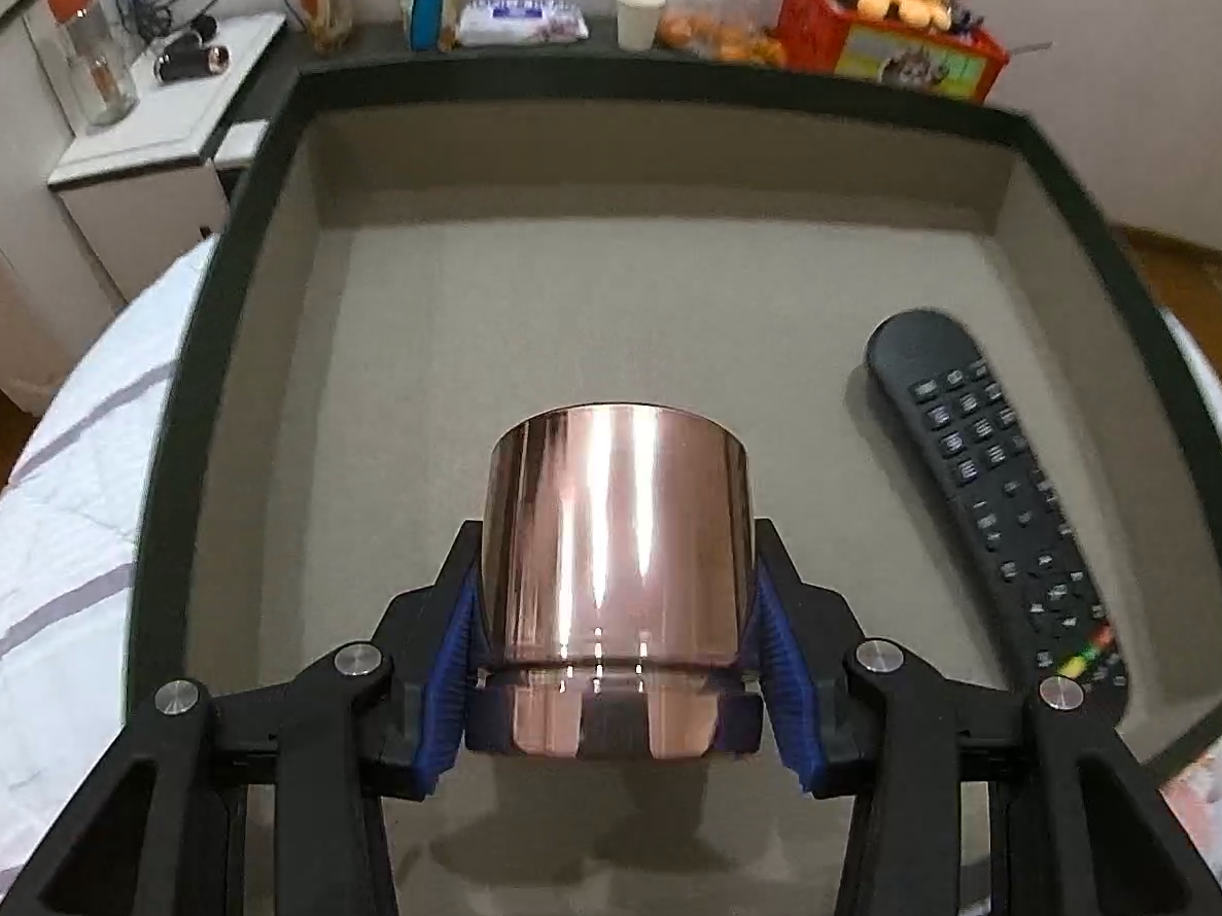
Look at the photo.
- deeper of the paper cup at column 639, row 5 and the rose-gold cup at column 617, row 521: paper cup
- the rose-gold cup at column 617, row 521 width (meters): 0.041
